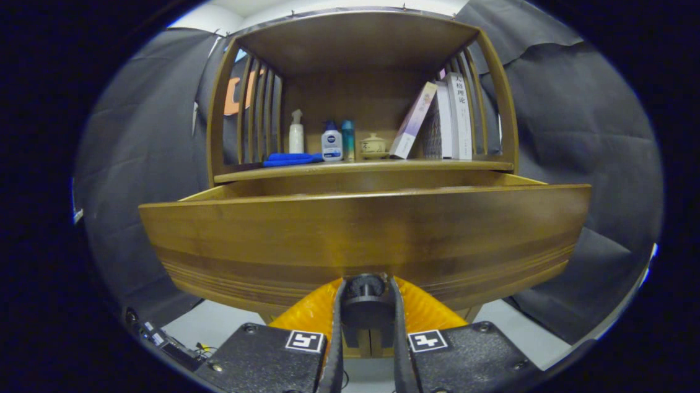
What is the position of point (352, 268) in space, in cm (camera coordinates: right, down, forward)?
(0.1, 6.0, 13.6)

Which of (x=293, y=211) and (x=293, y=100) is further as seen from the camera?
(x=293, y=100)

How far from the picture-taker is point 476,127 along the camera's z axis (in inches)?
14.84

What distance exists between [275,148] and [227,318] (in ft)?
2.067

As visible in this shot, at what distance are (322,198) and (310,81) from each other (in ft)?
2.113

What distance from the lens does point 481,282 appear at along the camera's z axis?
0.439 feet

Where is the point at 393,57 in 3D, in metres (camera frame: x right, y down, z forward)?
(0.116, -0.490, 0.451)

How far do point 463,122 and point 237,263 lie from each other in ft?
1.678

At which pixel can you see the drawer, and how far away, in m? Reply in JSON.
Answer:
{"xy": [365, 241], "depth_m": 0.131}

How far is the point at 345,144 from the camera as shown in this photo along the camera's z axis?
1.944ft

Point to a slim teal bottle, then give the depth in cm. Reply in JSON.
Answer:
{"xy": [348, 140], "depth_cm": 58.9}

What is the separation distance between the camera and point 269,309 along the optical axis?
154mm

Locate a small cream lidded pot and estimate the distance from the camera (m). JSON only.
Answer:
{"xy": [373, 146], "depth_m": 0.531}

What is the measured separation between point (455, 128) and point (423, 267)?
1.379ft

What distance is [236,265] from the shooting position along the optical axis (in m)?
0.144

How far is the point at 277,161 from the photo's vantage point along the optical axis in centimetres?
48.6

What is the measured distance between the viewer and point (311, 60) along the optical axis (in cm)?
46.0

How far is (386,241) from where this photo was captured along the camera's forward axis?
13.0cm

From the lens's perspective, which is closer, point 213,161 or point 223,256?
point 223,256

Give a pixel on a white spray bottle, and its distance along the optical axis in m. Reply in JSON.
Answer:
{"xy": [296, 133], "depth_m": 0.566}

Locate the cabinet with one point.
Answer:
(359, 37)

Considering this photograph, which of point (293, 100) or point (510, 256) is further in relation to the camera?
point (293, 100)

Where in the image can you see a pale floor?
[217, 325]
